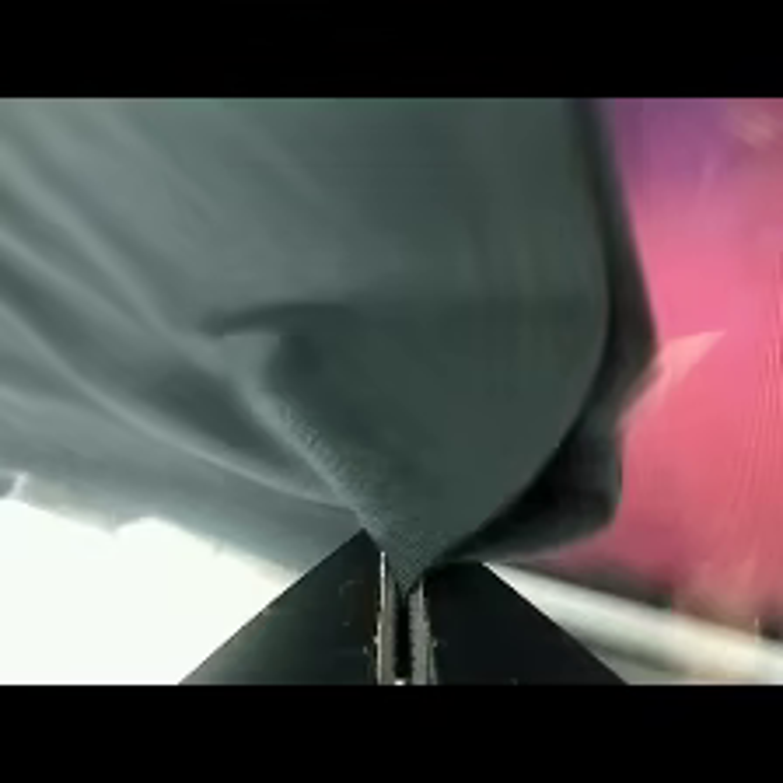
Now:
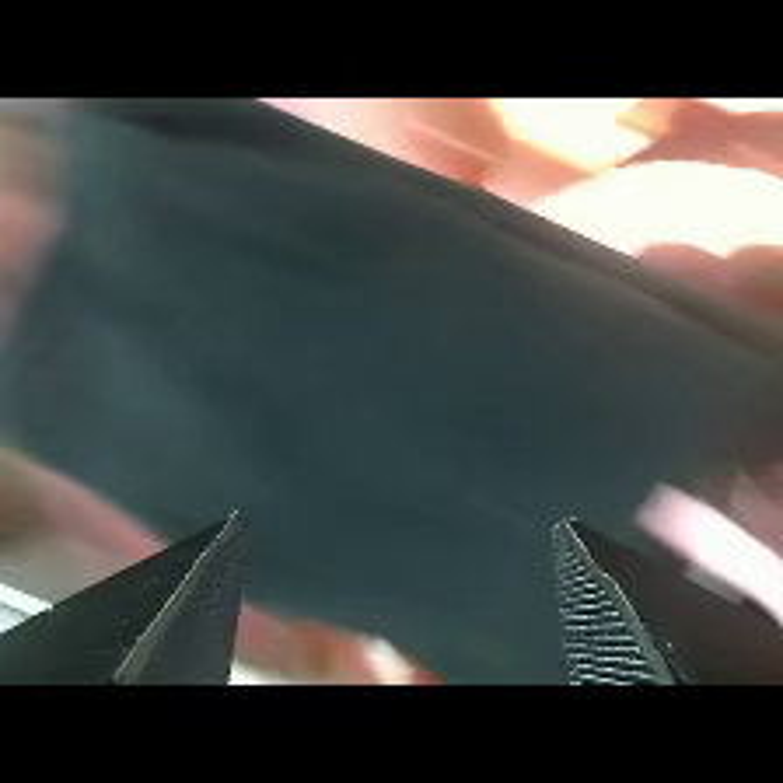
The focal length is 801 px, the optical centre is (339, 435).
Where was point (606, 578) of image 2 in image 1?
on the gripper
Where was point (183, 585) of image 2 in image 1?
on the gripper
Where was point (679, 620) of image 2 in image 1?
on the gripper
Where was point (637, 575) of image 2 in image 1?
on the gripper
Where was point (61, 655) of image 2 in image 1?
on the gripper
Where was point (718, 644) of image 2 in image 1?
on the gripper
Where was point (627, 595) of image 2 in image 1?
on the gripper
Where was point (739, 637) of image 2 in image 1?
on the gripper
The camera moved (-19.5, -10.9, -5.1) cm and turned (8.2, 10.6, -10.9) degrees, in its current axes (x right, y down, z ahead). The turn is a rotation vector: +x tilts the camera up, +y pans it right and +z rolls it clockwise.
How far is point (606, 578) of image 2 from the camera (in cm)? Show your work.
Same point in image 1: it moves with the camera, so can't triangulate
Depth ≈ 15.3 cm
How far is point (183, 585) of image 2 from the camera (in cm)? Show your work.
Same point in image 1: it moves with the camera, so can't triangulate
Depth ≈ 13.8 cm
